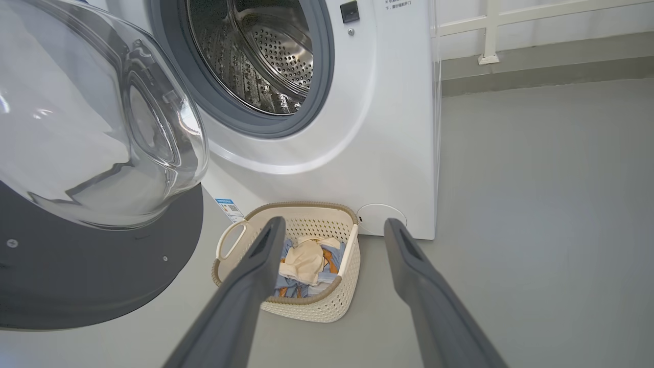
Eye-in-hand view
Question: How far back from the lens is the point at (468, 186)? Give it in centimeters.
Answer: roughly 61.3 cm

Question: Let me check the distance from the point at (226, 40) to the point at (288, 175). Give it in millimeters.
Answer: roughly 333 mm

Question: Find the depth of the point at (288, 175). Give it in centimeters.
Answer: roughly 51.5 cm

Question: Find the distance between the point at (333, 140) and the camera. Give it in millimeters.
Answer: roughly 438 mm

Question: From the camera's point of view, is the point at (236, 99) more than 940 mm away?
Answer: no

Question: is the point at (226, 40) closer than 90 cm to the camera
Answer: yes

